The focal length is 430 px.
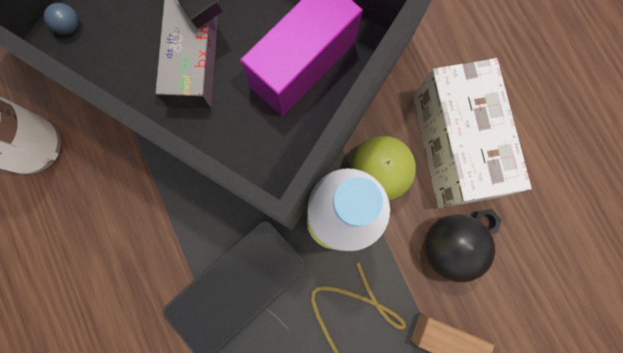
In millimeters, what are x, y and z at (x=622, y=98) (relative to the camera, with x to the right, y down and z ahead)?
(353, -88, 485)

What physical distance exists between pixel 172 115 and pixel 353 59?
21.1cm

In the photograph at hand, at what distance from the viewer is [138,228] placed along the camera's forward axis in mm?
453

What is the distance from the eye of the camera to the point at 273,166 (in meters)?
0.462

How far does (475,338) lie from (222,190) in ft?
0.961

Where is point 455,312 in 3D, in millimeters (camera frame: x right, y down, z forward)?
(150, 141, 444)

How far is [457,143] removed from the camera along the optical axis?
39.3cm

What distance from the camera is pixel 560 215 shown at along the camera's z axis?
0.462 m

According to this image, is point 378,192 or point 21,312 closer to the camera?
point 378,192

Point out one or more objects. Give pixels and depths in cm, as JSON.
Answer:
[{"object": "block", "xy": [447, 337], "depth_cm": 40.8}, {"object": "box", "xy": [469, 134], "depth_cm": 39.4}]

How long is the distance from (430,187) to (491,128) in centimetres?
9.8

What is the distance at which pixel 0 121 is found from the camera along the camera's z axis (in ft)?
1.210

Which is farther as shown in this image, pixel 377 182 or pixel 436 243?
pixel 436 243

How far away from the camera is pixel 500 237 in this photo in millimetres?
457

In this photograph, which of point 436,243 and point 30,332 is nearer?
point 436,243

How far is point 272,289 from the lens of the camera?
1.430 feet

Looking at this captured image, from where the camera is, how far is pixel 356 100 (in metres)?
0.300

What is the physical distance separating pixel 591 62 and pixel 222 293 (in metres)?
0.486
